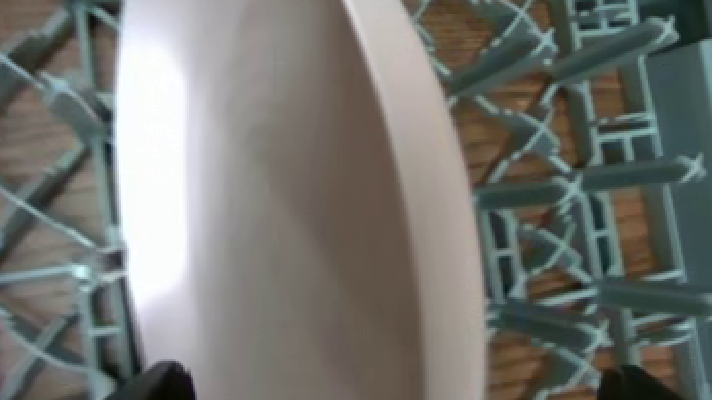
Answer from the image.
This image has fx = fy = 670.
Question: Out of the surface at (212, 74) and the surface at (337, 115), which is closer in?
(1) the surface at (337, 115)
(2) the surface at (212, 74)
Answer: 1

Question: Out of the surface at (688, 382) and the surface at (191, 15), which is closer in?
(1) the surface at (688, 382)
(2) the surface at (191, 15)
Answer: 2

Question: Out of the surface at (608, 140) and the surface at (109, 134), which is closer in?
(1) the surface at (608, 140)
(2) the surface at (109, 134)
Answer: 2

